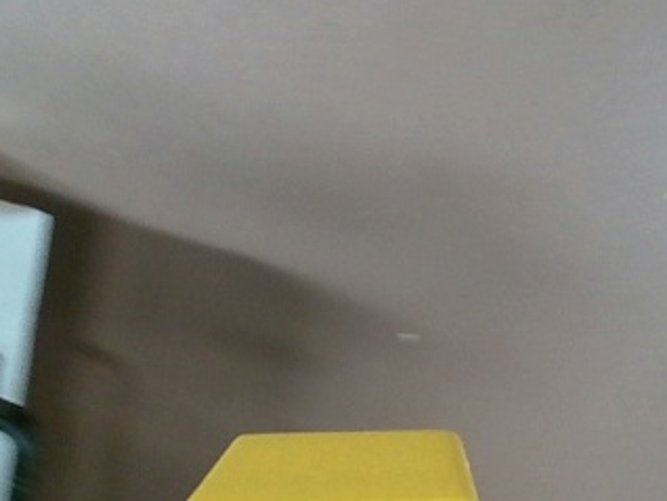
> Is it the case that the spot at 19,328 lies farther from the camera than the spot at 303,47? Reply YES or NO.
NO
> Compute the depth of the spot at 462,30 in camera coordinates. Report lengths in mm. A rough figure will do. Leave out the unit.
414
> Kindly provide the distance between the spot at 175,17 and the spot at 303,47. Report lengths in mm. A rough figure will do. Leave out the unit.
76
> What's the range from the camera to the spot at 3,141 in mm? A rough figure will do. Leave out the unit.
496
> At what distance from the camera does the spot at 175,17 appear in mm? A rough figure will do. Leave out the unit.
458
